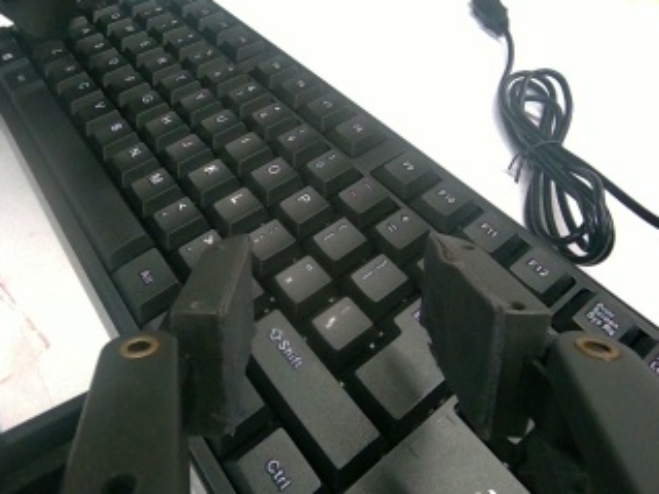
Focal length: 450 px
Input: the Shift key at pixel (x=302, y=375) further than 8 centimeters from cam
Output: Yes
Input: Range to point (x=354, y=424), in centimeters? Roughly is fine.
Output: 11
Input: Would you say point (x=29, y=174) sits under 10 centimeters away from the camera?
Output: No
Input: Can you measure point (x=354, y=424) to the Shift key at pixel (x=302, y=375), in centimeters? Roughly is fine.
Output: 2
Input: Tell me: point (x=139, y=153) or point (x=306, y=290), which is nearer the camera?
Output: point (x=306, y=290)
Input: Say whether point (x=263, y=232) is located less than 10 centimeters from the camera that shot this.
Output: No
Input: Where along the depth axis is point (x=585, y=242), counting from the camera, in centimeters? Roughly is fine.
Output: 16
